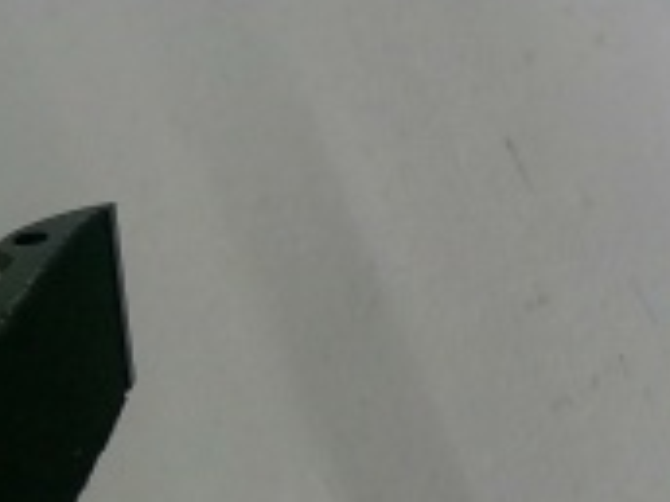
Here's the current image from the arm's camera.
Range to pixel (652, 410) (centimetres)? A rough figure will do.
=> 23
Is pixel (305, 52) more than 55 cm from where the picture was taken? Yes or no?
=> No.
What's the camera depth reading for pixel (185, 313) (centimetres)? A rough figure will do.
=> 22
Straight-line distance, pixel (185, 313) to pixel (379, 99) (centimetres)? A rough figure will do.
=> 8
Work out how far pixel (465, 134) is from the camera's viewpoint. (Unit: centimetres) A rough figure will do.
=> 23
what is distance between pixel (465, 134) and pixel (601, 17)
(Unit: centimetres) A rough figure will do.
=> 6
Looking at this photo, what's the depth of pixel (597, 348) (centimetres)? A rough figure will do.
=> 23
how far between pixel (305, 52) and pixel (652, 410)
(Unit: centimetres) A rough figure will do.
=> 14
